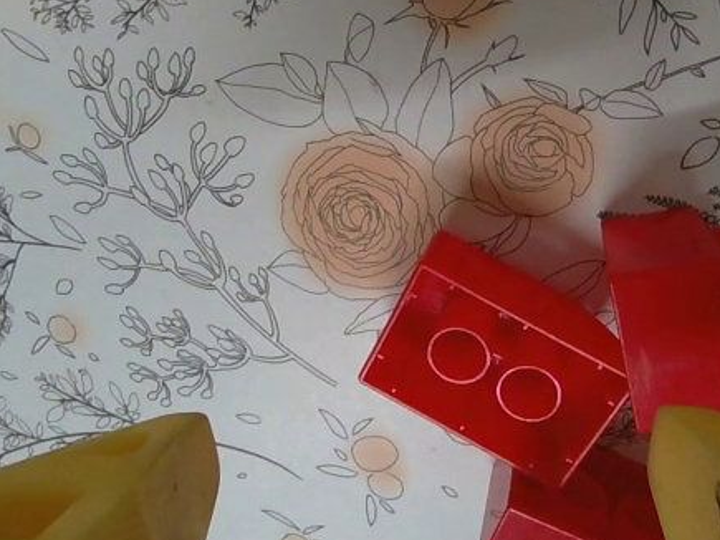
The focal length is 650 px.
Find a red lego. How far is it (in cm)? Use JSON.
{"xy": [489, 351], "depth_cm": 13.0}
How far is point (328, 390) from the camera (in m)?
0.166
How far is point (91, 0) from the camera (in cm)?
15.0
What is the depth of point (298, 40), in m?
0.142
